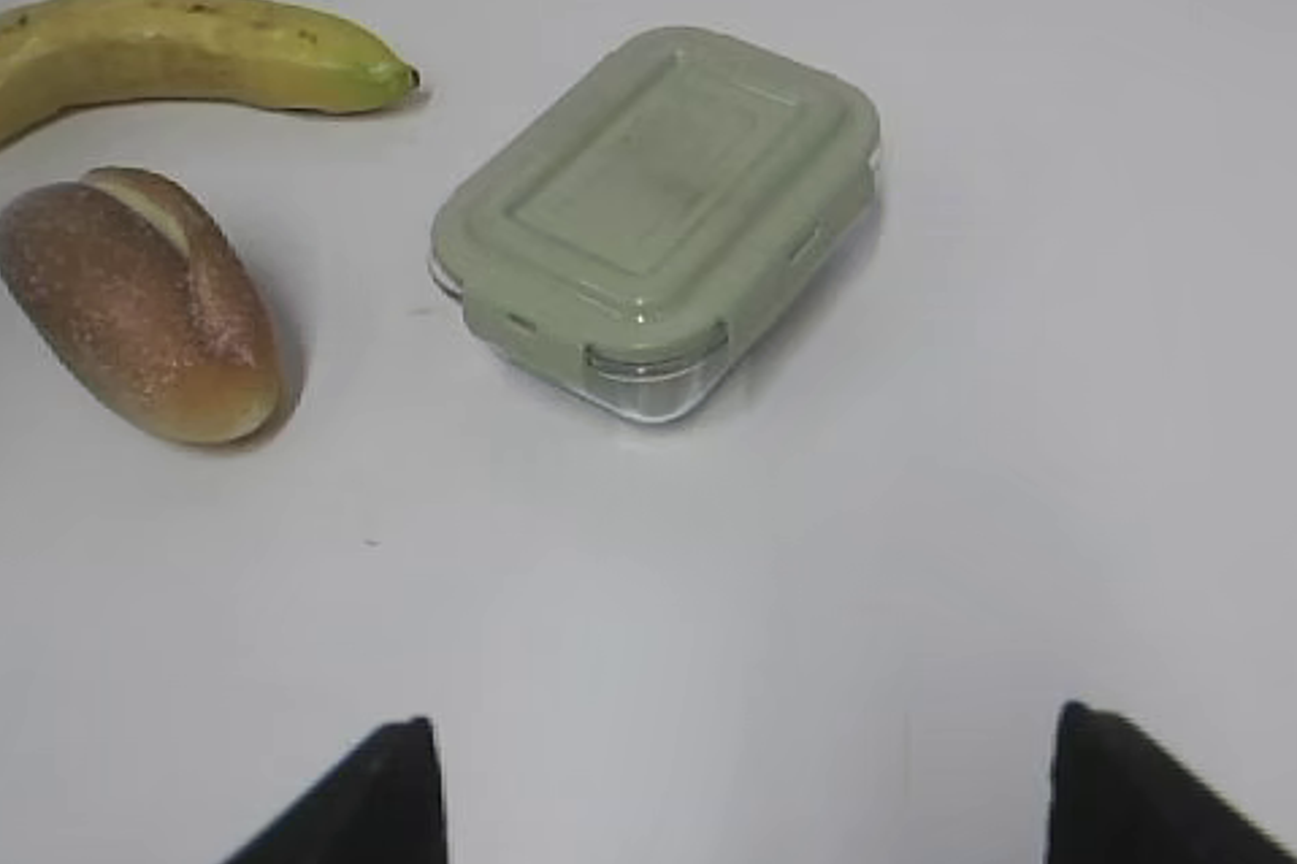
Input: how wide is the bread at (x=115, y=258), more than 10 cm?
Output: no
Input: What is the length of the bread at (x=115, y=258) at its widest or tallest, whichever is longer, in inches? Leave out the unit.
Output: 3.8
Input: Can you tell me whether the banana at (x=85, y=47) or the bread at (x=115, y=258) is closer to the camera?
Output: bread
